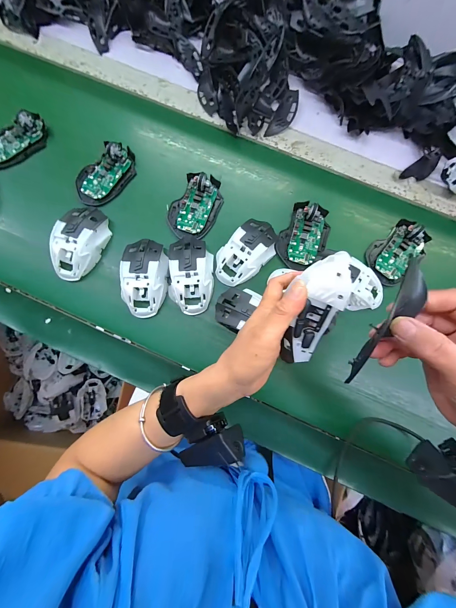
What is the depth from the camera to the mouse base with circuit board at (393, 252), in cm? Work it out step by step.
Edge pixels: (372, 270), (424, 227)
Actual size across the line of sight ≈ 10.8 cm
Size in the image = √((424 − 372)² + (270 − 227)²) = 67 px
Focal length ≈ 250 px
Distance = focal length × actual size ÷ size in the image = 250 × 10.8 ÷ 67 = 40.3 cm
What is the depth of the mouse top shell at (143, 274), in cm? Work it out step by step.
Edge pixels: (143, 239), (143, 319)
Actual size across the line of sight ≈ 11.9 cm
Size in the image = 319 − 239 = 80 px
Distance = focal length × actual size ÷ size in the image = 250 × 11.9 ÷ 80 = 37.2 cm
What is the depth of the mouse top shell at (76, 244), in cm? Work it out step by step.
Edge pixels: (76, 208), (76, 282)
Actual size across the line of sight ≈ 11.3 cm
Size in the image = 282 − 208 = 74 px
Distance = focal length × actual size ÷ size in the image = 250 × 11.3 ÷ 74 = 38.2 cm
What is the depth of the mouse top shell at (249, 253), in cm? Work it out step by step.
Edge pixels: (272, 226), (219, 280)
Actual size across the line of sight ≈ 11.5 cm
Size in the image = √((272 − 219)² + (280 − 226)²) = 76 px
Distance = focal length × actual size ÷ size in the image = 250 × 11.5 ÷ 76 = 37.8 cm
